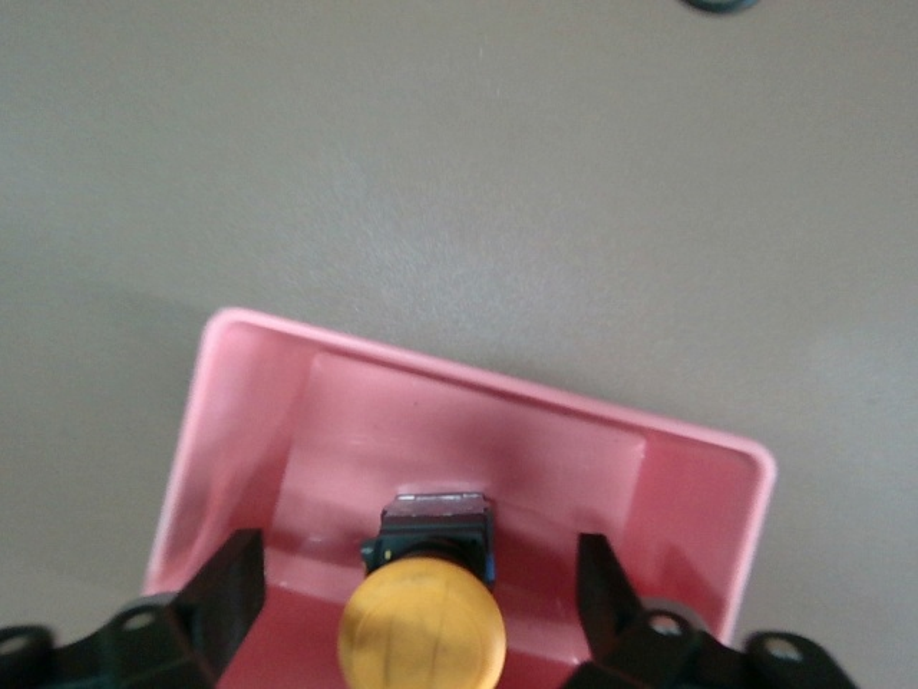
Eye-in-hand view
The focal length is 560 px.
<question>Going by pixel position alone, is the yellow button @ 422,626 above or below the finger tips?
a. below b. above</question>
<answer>a</answer>
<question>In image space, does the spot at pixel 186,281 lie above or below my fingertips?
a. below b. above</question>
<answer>b</answer>
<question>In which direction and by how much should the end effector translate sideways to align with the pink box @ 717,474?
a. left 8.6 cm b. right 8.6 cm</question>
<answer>b</answer>
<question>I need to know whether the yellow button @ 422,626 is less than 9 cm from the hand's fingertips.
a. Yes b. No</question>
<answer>a</answer>
